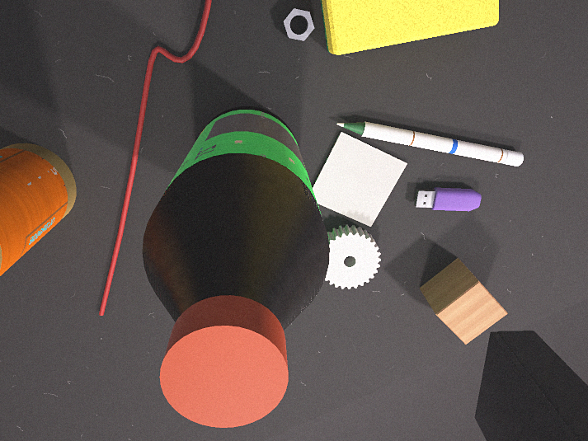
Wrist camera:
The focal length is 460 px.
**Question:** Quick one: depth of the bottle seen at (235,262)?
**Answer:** Approximately 12.9 cm.

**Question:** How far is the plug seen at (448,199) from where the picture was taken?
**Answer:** Looks like 31.3 cm.

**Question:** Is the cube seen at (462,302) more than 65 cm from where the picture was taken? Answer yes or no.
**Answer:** no

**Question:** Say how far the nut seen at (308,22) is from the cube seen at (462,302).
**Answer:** I get 20.6 cm.

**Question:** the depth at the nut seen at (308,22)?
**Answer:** Depth: 26.8 cm.

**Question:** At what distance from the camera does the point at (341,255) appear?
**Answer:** Roughly 31.9 cm from the viewpoint.

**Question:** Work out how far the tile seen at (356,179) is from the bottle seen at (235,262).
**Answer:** Straight line: 19.6 cm.

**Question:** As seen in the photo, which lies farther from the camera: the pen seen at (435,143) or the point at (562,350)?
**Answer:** Looks like the point at (562,350).

